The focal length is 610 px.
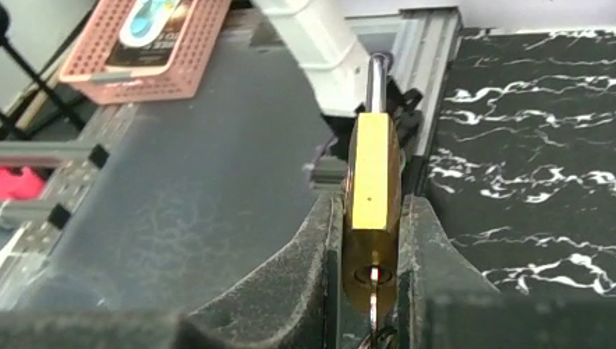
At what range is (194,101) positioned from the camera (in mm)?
986

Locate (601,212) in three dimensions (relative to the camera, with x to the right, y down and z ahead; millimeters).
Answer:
(312, 42, 606)

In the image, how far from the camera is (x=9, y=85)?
2451 mm

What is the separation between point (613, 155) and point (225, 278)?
47.7cm

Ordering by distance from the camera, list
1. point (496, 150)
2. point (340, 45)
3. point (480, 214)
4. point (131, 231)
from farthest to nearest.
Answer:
point (131, 231) > point (496, 150) > point (480, 214) > point (340, 45)

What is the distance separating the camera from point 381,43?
0.91m

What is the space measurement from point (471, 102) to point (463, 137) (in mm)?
60

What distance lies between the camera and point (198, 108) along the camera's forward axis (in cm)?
97.2

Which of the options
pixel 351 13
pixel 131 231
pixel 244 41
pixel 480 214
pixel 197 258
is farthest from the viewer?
pixel 244 41

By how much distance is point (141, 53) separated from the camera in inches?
40.54

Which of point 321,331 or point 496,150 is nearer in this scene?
point 321,331

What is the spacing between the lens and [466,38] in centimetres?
84.7

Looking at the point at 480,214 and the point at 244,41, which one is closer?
the point at 480,214

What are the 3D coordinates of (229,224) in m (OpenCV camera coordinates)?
(-0.096, 0.062, 0.804)

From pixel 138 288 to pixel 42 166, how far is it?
0.34 metres

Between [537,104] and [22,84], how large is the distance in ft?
7.40

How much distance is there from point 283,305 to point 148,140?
92.1cm

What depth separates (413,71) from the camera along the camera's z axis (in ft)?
2.77

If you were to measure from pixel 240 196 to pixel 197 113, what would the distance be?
0.20m

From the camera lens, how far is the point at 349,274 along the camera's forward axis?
0.410 ft

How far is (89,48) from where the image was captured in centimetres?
104.8

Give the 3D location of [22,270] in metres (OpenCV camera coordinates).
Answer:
(-0.379, 0.127, 0.900)

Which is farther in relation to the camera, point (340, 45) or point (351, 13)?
point (351, 13)
